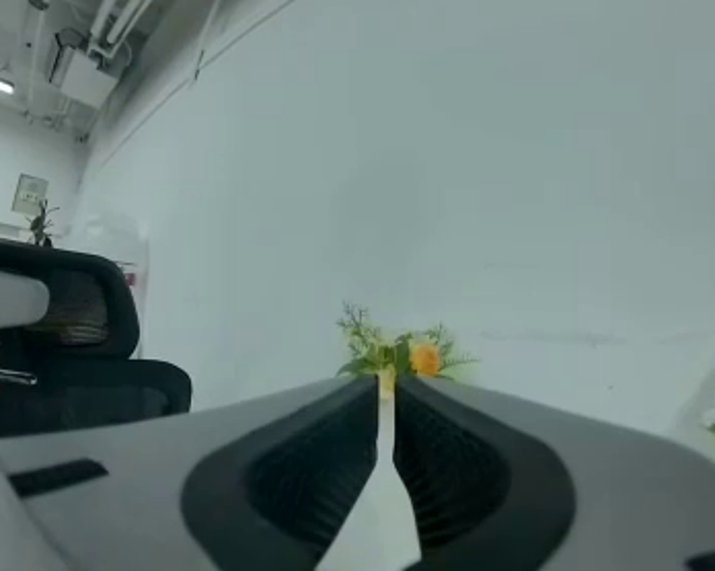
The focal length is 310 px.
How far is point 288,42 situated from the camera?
0.826m

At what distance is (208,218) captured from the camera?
3.194 feet

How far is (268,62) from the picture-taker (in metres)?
0.883

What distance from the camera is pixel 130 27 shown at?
5.002ft

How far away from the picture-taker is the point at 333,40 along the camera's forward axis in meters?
0.693

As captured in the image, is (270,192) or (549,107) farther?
(270,192)

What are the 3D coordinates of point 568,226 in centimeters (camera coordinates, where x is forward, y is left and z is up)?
(37.9, -29.9, 7.2)

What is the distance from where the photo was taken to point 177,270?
1084 mm

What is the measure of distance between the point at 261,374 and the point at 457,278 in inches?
20.51

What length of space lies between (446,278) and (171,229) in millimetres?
1148

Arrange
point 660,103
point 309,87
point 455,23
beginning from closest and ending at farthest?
point 660,103 → point 455,23 → point 309,87

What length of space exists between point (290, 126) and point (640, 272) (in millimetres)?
828

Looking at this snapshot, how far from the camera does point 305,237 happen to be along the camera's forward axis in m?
0.686

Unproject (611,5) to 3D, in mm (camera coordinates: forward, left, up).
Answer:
(295, -448, 468)

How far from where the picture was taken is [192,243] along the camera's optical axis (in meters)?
1.030

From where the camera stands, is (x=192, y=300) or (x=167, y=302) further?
(x=167, y=302)

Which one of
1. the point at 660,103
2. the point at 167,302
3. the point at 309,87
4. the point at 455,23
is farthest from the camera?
the point at 167,302

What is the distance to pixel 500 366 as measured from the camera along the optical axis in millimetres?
433

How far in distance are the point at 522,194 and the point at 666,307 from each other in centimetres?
26.0

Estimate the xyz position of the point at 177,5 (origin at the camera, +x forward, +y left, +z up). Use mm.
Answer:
(2022, 1849, 2583)

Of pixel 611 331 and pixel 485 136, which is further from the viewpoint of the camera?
pixel 485 136

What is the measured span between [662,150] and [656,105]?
0.248 feet

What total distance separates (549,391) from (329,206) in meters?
0.526
